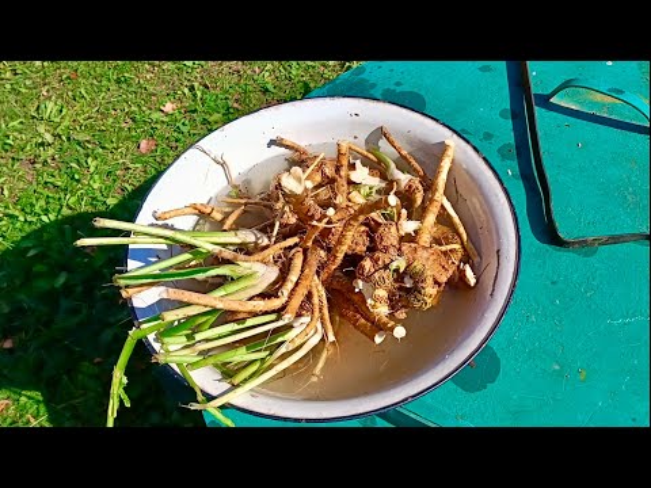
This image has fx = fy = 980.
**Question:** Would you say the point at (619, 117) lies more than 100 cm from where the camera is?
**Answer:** Yep

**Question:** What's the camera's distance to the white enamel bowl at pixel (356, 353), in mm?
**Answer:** 1079 mm.

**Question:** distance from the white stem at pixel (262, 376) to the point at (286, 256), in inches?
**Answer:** approx 5.8 in

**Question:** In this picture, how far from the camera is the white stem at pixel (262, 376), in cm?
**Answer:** I'd say 99.7 cm.

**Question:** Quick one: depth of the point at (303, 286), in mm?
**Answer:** Roughly 1051 mm from the viewpoint.

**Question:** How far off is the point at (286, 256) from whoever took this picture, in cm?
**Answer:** That's 107.8 cm.

